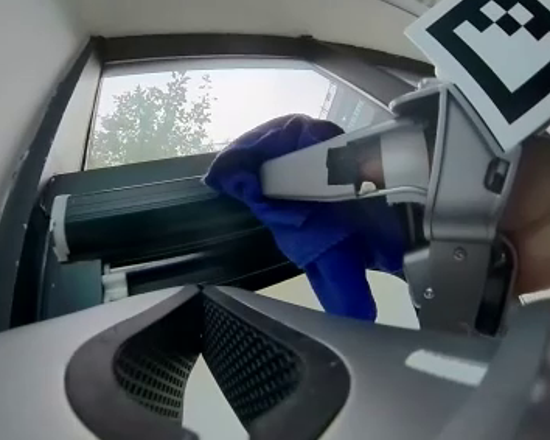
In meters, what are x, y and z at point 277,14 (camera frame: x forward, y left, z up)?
(0.802, -0.072, 0.861)

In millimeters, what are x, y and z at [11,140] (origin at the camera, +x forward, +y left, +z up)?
(129, 258, 71)

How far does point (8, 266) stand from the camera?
0.326ft

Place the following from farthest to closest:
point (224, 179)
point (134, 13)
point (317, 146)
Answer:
point (134, 13), point (224, 179), point (317, 146)

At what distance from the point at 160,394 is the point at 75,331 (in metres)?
0.04

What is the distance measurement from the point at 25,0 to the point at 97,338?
1.333 feet

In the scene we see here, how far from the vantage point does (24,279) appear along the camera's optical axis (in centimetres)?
10.6

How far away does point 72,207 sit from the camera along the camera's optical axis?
13.0 centimetres

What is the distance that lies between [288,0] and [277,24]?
11.4cm

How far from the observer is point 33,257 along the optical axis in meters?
0.12

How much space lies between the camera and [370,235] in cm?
14.0

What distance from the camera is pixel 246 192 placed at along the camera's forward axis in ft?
0.50

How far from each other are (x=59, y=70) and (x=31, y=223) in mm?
360

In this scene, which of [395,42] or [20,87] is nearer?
[20,87]

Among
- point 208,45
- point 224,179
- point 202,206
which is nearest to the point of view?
point 224,179

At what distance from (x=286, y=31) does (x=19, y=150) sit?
1131mm

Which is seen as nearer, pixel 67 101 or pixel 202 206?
pixel 202 206

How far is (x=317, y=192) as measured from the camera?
0.12 m

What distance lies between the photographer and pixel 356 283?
0.485 feet

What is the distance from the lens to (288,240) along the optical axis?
6.03 inches

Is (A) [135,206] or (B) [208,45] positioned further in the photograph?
(B) [208,45]

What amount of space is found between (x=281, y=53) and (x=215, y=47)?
1.053 ft

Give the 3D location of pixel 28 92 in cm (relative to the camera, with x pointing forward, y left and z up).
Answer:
(15.4, 29.3, 15.1)
